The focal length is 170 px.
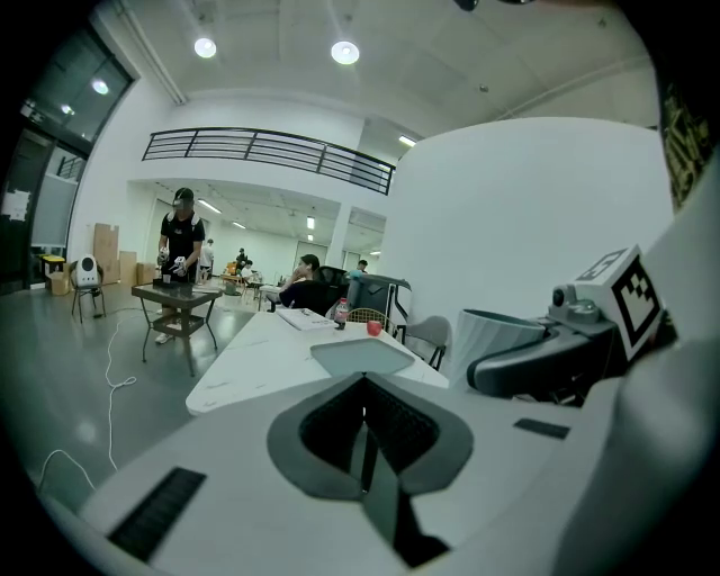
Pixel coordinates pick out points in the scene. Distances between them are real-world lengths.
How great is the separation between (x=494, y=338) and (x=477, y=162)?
2.156 metres

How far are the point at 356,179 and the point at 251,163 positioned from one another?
2127 millimetres

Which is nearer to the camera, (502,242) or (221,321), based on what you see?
(502,242)

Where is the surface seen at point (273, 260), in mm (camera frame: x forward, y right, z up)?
(5243, -2885, 975)

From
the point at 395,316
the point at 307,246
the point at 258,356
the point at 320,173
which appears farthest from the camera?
the point at 307,246

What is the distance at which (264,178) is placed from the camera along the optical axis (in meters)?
2.591

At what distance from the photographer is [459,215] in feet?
5.075

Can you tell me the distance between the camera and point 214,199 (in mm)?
3453

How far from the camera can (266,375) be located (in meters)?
0.369

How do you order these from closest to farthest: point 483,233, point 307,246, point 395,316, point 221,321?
point 483,233, point 395,316, point 221,321, point 307,246

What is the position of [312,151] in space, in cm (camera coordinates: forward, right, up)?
(287.6, -100.8, 286.9)

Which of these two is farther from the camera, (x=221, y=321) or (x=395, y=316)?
(x=221, y=321)

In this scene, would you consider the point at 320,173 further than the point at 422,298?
Yes

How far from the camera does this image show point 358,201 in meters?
3.093

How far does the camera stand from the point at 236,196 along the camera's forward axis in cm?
330.4

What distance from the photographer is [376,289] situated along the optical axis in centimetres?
168.5

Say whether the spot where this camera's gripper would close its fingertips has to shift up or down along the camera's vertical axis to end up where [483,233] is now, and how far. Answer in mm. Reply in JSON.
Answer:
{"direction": "up", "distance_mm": 554}

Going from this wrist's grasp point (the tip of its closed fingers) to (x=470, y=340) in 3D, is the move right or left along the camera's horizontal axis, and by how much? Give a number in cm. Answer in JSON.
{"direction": "right", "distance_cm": 7.8}

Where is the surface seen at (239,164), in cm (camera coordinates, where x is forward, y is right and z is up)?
(241.1, -234.0, 240.5)

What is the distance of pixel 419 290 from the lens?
6.551 ft

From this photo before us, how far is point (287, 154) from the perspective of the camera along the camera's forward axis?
275.5 centimetres

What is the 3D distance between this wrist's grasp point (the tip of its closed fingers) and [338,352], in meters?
0.517

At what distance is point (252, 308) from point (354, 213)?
10.337 feet

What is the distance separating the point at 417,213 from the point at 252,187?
309.5 centimetres

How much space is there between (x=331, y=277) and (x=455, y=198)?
159.3cm

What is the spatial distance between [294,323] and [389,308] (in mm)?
1235

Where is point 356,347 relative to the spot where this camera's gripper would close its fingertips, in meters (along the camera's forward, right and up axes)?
(0.559, -0.028, -0.179)
